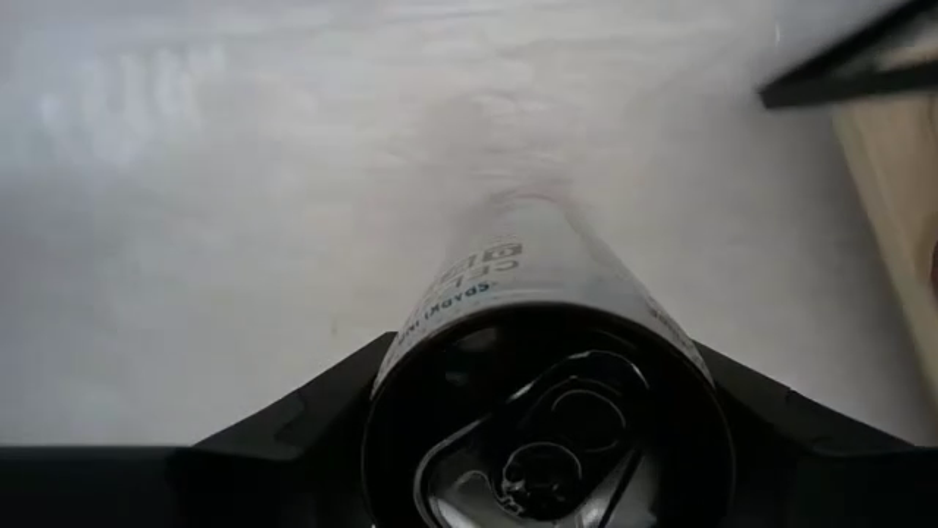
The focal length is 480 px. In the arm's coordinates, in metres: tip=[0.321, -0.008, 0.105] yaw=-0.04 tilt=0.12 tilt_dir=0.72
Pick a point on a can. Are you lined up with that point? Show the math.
Can: pixel (535, 310)
Where the gripper would land: (516, 350)
Gap right in the image ≈ -0.005 m (measured in the arm's xy plane; from this camera angle, the point appears right of the landing spot)
Gap up in the image ≈ 0.024 m
Image right, in the arm's axes = (cos(yaw), sin(yaw)) = (cos(-0.04), sin(-0.04)) = (0.999, -0.040)
Image up, in the arm's axes = (-sin(yaw), cos(yaw)) = (0.040, 0.999)
Move = gap right · image right + gap up · image up = -0.005 · (0.999, -0.040) + 0.024 · (0.040, 0.999) = (-0.004, 0.024) m
Target = tip + move = (0.321, -0.008) + (-0.004, 0.024) = (0.317, 0.016) m
Length of the move = √((-0.004)² + 0.024²) = 0.024 m
Lined up (within 0.02 m)? 0.024 ≥ 0.02, so no
